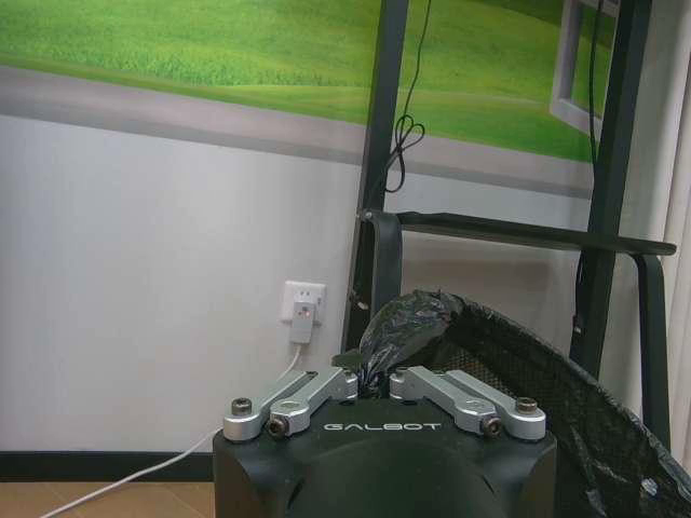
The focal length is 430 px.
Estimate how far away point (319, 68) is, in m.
0.866
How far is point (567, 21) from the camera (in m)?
0.963
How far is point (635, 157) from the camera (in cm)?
95.8
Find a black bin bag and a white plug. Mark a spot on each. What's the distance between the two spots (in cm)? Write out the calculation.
Black bin bag: at (615, 472), depth ≈ 26.8 cm
White plug: at (303, 310), depth ≈ 86.8 cm
Difference across the image ≈ 26.1 cm
Depth difference = 86.8 − 26.8 = 60.0 cm
Total distance = √(difference across the image² + depth difference²) = √(26.1² + 60.0²) = 65.4 cm
